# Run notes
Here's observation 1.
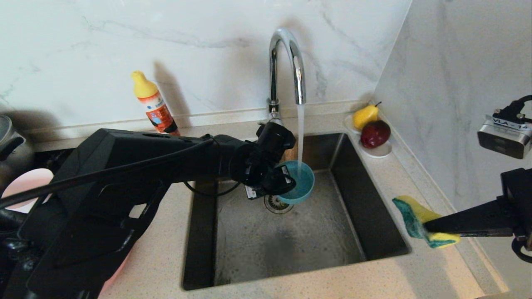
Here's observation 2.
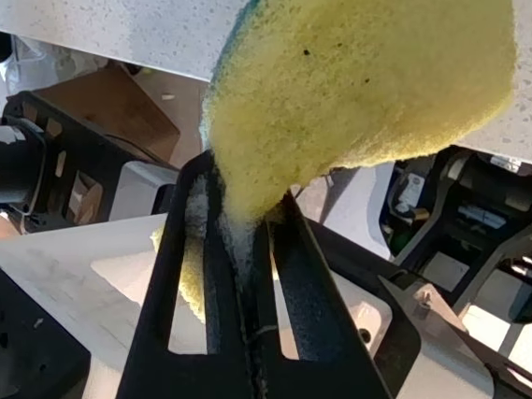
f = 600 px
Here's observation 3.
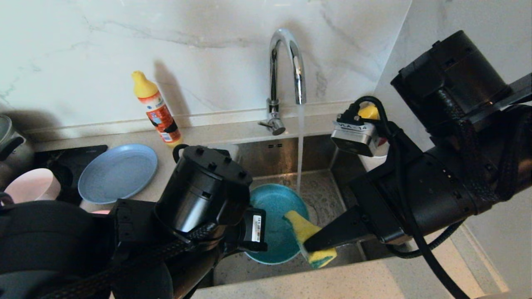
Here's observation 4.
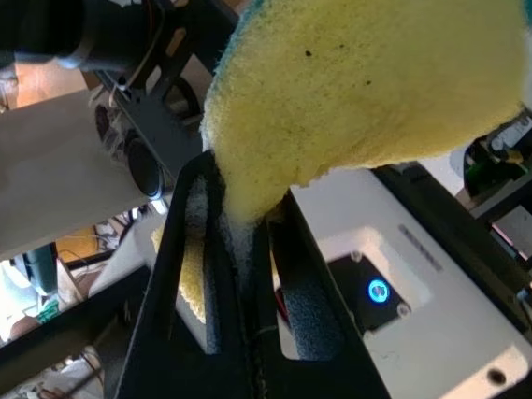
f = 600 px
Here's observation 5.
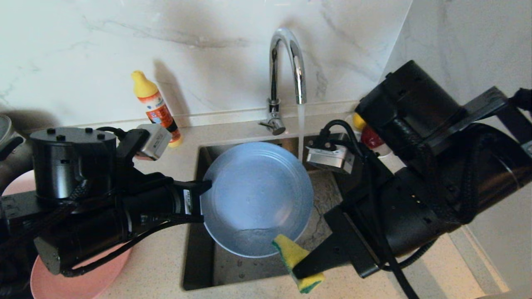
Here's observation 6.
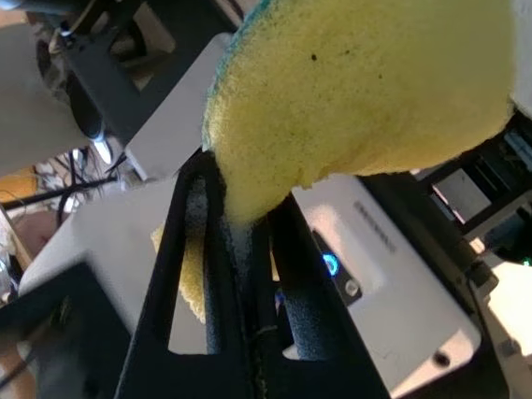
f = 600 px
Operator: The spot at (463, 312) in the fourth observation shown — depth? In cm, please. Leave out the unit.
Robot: 40.7
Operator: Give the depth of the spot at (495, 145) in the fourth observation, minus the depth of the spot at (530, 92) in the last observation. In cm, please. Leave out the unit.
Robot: 77.4
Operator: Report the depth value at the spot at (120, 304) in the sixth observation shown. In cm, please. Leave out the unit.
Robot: 22.6
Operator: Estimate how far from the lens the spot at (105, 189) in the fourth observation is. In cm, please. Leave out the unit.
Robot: 191.7
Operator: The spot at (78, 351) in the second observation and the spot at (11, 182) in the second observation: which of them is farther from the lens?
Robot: spot at (11, 182) in the second observation
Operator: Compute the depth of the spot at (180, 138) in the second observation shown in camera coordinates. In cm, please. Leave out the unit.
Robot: 177.4
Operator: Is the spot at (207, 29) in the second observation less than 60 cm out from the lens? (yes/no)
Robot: Yes
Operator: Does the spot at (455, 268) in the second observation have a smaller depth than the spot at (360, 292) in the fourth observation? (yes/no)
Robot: No
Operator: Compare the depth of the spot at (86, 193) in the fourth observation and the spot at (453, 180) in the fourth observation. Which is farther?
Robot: spot at (86, 193) in the fourth observation
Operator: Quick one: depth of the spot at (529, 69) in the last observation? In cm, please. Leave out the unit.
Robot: 30.1
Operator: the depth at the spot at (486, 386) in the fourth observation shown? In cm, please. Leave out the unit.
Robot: 42.4
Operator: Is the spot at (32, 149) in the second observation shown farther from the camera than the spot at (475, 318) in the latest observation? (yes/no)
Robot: Yes
